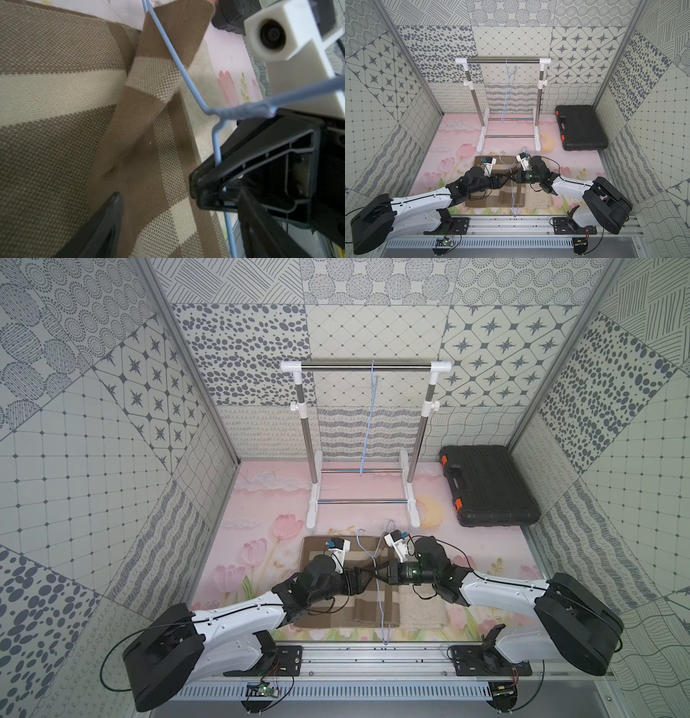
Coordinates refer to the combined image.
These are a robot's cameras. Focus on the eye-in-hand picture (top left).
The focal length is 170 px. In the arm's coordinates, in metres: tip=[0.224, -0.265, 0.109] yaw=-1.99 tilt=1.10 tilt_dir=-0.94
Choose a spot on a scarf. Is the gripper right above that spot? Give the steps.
Scarf: pixel (21, 88)
Where the gripper would land: (122, 195)
Gap right in the image: about -0.082 m
Gap up in the image: about 0.063 m
Image right, in the arm's axes = (cos(yaw), sin(yaw)) = (cos(-1.99), sin(-1.99)) = (-0.407, -0.913)
Image up, in the arm's axes = (-sin(yaw), cos(yaw)) = (0.913, -0.407)
Move = gap right * image right + gap up * image up = -0.082 * (-0.407, -0.913) + 0.063 * (0.913, -0.407) = (0.091, 0.049) m
Target = tip + move = (0.224, -0.265) + (0.091, 0.049) = (0.315, -0.216) m
Length of the move = sqrt(0.091^2 + 0.049^2) = 0.103 m
Lined up (within 0.02 m)? 0.103 >= 0.02, so no
